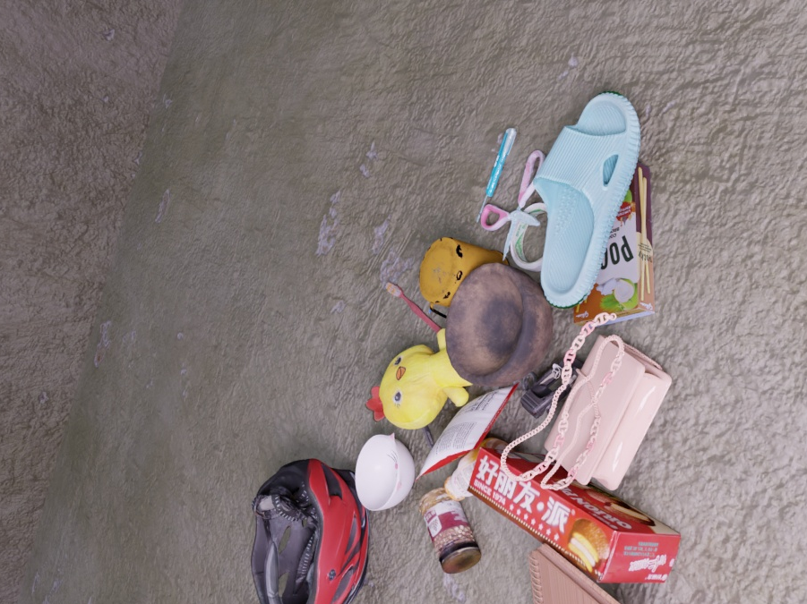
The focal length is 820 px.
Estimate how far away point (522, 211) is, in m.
1.15
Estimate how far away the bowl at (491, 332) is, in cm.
108.3
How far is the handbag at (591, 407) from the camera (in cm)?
91.3
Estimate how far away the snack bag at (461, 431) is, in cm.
110.1
